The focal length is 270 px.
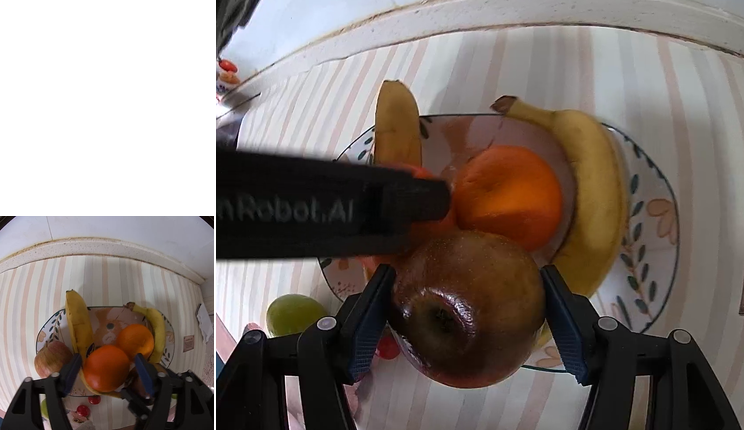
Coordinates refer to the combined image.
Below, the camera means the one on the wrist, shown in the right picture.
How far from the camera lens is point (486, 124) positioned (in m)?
0.189

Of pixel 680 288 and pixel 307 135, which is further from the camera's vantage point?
pixel 307 135

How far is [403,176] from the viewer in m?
0.100

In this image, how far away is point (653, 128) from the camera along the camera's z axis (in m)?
0.175

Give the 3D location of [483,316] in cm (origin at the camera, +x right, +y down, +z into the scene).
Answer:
(0.1, 3.2, 8.2)

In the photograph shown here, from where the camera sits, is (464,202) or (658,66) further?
(658,66)

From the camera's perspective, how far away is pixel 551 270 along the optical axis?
0.339 feet

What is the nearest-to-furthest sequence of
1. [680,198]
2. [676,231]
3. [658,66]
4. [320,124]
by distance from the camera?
1. [676,231]
2. [680,198]
3. [658,66]
4. [320,124]

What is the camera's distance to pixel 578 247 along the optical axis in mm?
140

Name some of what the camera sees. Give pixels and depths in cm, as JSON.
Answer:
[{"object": "painted plate", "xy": [653, 182], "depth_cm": 14.5}, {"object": "dark red apple", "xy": [467, 309], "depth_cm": 8.2}, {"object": "orange", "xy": [512, 195], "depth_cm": 13.5}, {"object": "green fruit", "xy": [293, 314], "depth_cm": 18.0}]

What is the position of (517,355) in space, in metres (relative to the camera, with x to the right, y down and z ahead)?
(0.014, 0.050, 0.087)

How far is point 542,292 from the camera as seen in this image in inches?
3.79

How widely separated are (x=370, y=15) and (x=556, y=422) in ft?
1.483

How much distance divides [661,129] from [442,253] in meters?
0.193

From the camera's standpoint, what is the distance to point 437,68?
0.252 metres

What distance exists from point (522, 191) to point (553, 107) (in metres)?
0.109

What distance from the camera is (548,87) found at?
209 mm

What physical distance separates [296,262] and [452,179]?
8.05 inches
